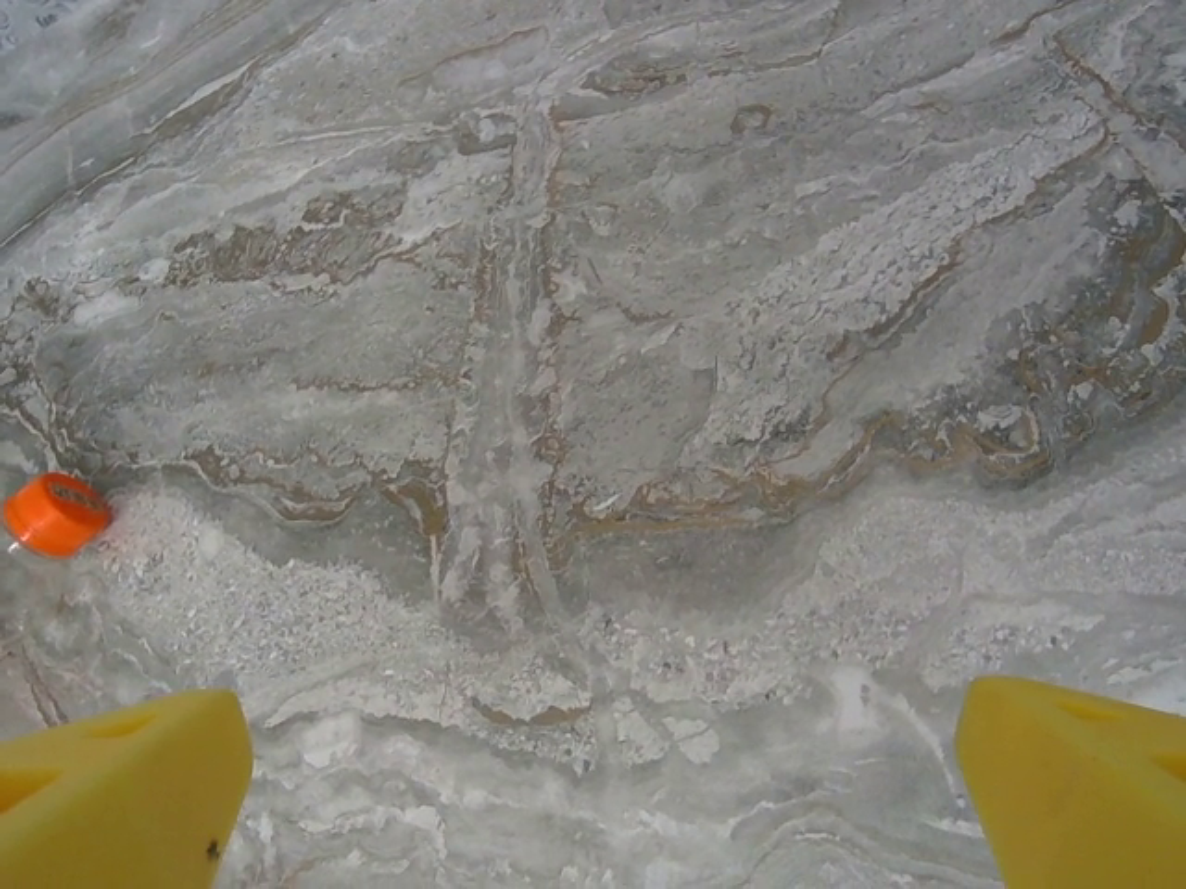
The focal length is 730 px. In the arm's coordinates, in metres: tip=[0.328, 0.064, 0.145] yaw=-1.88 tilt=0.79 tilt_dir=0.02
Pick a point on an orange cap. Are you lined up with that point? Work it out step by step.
Orange cap: pixel (56, 513)
Spot straight below the gripper: (741, 687)
Error right in the picture ≈ -0.244 m
Error up in the picture ≈ 0.065 m
Picture right, in the arm's axes = (cos(yaw), sin(yaw)) = (cos(-1.88), sin(-1.88)) = (-0.304, -0.953)
Picture up, in the arm's axes = (-sin(yaw), cos(yaw)) = (0.953, -0.304)
Move = error right × picture right + error up × picture up = -0.244 × (-0.304, -0.953) + 0.065 × (0.953, -0.304) = (0.136, 0.213) m
Target = tip + move = (0.328, 0.064) + (0.136, 0.213) = (0.464, 0.277) m
Distance to move = √(0.136² + 0.213²) = 0.253 m
Lined up (within 0.02 m)? 0.253 ≥ 0.02, so no
